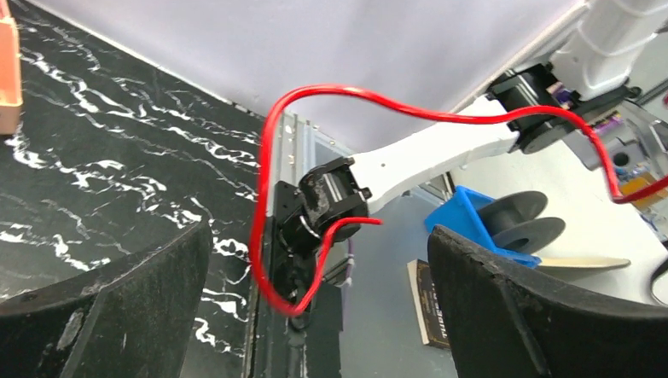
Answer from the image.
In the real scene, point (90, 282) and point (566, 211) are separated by 241.5 cm, point to point.
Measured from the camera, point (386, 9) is 57.8 cm away.
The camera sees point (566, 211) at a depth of 208.0 cm.
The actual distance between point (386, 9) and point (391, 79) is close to 13.0 cm.
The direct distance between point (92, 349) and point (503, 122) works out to 44.3 cm.
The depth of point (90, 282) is 8.4 cm.
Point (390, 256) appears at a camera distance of 66.2 cm.
